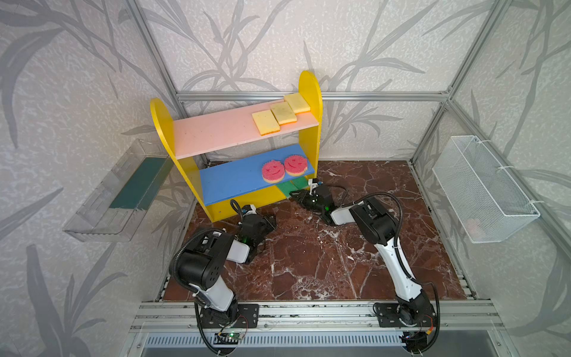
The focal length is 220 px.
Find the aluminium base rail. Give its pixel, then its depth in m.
(354, 316), 0.766 m
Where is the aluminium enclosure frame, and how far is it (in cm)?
(432, 95), 96.9 cm
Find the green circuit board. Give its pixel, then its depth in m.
(219, 338), 0.720 m
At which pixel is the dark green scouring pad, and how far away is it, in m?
(137, 198), 0.611 m
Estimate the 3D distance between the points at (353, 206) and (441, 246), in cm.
52.2
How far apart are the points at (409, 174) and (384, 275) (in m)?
0.591
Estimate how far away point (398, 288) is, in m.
0.670
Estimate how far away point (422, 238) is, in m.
0.942
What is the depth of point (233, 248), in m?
0.604
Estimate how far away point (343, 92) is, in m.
0.971
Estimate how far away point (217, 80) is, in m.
0.932
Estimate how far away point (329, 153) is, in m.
1.245
